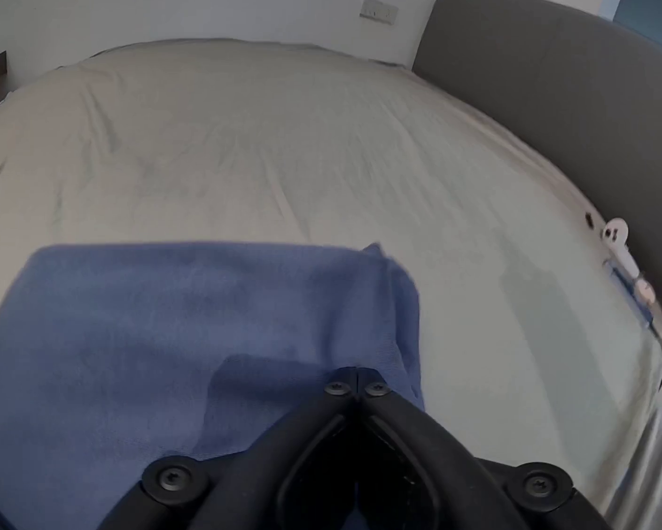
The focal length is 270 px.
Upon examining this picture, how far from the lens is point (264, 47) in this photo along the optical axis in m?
0.763

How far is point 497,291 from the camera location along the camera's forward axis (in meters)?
0.205

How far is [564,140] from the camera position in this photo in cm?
46.9

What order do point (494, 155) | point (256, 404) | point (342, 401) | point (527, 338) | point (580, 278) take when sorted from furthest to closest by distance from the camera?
point (494, 155)
point (580, 278)
point (527, 338)
point (256, 404)
point (342, 401)

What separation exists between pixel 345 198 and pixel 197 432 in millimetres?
209

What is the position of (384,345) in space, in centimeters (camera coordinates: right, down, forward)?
(2.7, 4.2, 13.4)

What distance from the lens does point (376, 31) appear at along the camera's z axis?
0.928 meters

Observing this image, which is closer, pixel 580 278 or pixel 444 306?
pixel 444 306

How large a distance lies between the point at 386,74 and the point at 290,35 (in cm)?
52.7

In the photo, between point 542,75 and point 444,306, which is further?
point 542,75

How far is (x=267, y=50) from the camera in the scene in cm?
71.2

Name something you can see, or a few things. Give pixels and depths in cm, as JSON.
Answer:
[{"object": "shirt", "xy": [164, 339], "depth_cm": 12.2}]

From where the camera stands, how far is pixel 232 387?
0.117 metres

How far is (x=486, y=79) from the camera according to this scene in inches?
26.24

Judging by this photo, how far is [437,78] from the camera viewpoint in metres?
0.905

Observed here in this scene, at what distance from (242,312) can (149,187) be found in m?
0.156

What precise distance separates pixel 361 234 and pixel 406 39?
4.447ft

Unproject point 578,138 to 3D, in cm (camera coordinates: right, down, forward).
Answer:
(62.3, -32.0, 42.8)
